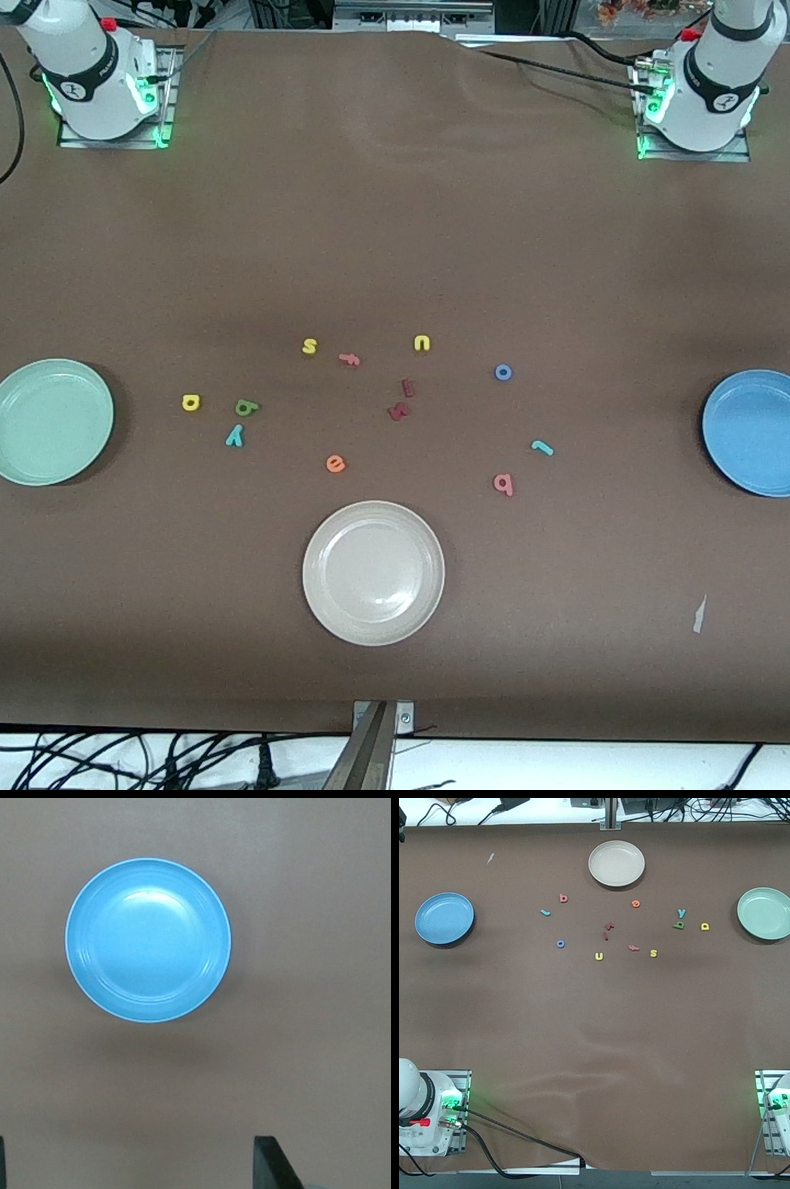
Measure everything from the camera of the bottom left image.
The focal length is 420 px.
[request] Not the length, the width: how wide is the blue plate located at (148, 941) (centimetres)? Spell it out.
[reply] twenty centimetres
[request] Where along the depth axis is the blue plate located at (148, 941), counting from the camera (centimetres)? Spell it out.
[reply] fifty-two centimetres
